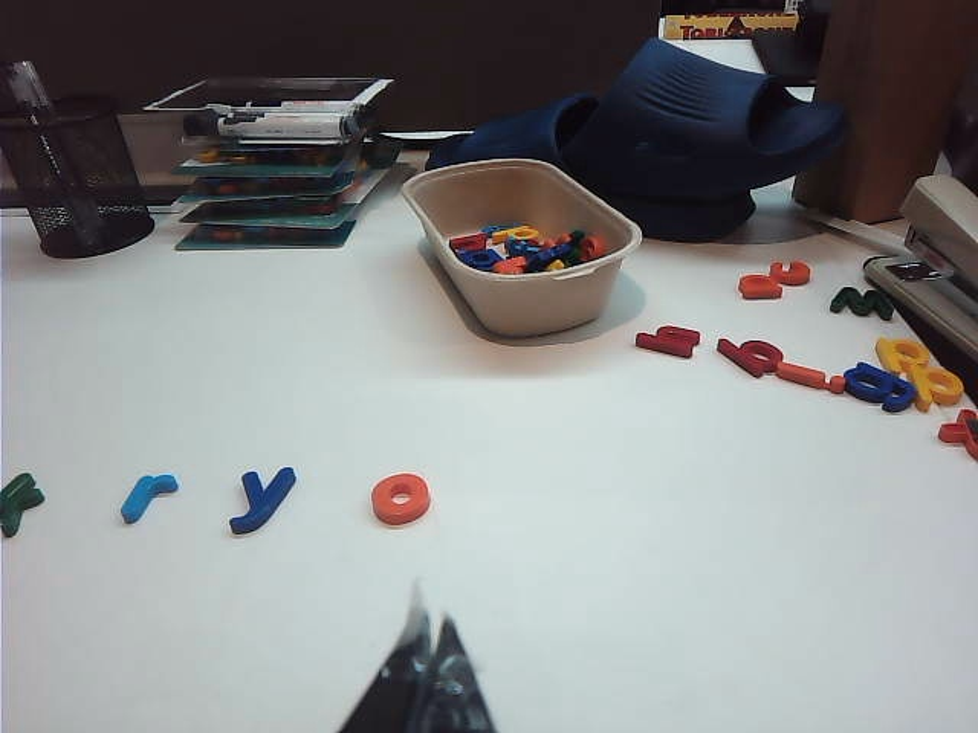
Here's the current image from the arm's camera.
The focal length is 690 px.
Could you work out how far sideways the hand has to go to line up with the stapler at pixel (932, 278)? -> 25.7cm to the right
